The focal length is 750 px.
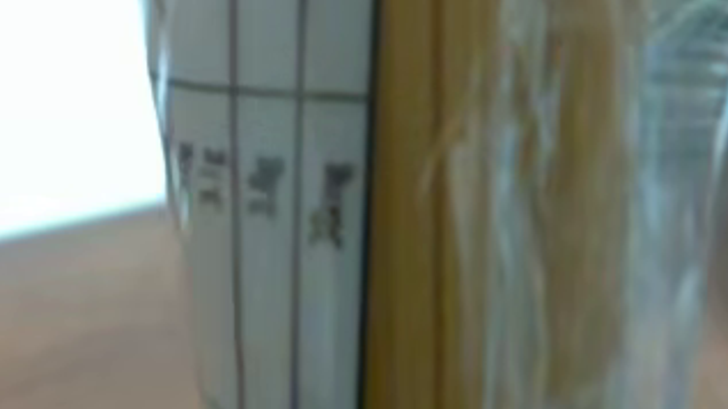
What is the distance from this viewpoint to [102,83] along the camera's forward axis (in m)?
0.510

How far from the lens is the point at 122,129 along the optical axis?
553mm

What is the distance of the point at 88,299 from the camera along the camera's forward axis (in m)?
0.593

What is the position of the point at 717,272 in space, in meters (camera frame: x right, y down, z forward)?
(0.242, 0.046, 0.494)

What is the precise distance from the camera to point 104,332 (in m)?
0.575

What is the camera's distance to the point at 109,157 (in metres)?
0.576

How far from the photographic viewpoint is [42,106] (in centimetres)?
52.3

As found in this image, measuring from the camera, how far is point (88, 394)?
55.1 cm

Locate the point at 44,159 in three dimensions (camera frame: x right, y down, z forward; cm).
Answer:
(-23.6, -3.4, 57.0)

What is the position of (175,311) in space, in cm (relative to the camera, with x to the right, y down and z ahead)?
(-13.9, 7.9, 57.1)

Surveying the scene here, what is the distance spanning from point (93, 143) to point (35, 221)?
11.6 centimetres

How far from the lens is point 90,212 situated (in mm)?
633

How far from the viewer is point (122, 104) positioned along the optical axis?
20.85 inches
